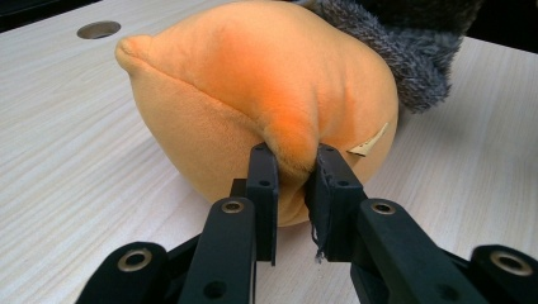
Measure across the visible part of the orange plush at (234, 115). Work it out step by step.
True size ≈ 10.3 cm
Edges: (170, 158), (352, 38)
Apparent size = sqrt((352 - 170)^2 + (158 - 38)^2) = 218 px
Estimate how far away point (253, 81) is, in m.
0.09
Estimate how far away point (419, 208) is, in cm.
17.0
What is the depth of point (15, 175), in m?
0.18
